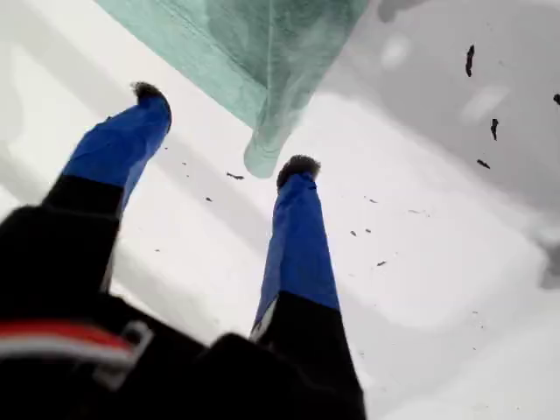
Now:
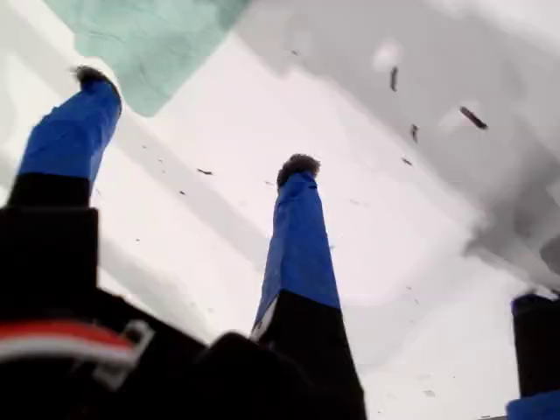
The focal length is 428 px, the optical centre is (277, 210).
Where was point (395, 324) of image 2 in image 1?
[453, 349]
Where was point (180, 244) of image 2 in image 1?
[204, 255]
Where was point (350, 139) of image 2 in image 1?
[414, 140]
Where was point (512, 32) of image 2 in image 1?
out of view
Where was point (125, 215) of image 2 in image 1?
[143, 223]
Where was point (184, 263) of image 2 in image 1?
[208, 276]
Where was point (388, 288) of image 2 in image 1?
[447, 310]
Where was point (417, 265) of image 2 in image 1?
[486, 286]
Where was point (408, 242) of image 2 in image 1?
[476, 260]
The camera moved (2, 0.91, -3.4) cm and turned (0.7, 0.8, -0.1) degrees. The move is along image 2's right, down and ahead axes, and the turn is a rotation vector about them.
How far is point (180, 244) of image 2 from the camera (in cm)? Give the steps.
In image 1: (204, 255)
Lens distortion: small
Corrected for the turn = (204, 255) rotated by (-0.7, -0.8, 0.1) degrees = (198, 260)
Parallax in x = 198 − 180 = 18 px
Pixels from centre = 198 − 277 = -79 px
Depth = (focal length × move right − pixels from centre × move ahead) ÷ parallax = (428 × 2 − (-79) × (-3.4)) ÷ 18 = (856 − 268.6) ÷ 18 = 587.4 ÷ 18 = 32.6 cm
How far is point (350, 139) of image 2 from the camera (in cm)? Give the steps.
In image 1: (414, 140)
Lens distortion: small
Corrected for the turn = (414, 140) rotated by (-0.7, -0.8, 0.1) degrees = (407, 146)
Parallax in x = 407 − 350 = 57 px
Pixels from centre = 407 − 277 = 130 px
Depth = (focal length × move right − pixels from centre × move ahead) ÷ parallax = (428 × 2 − 130 × (-3.4)) ÷ 57 = (856 − (-442)) ÷ 57 = 1298 ÷ 57 = 22.8 cm
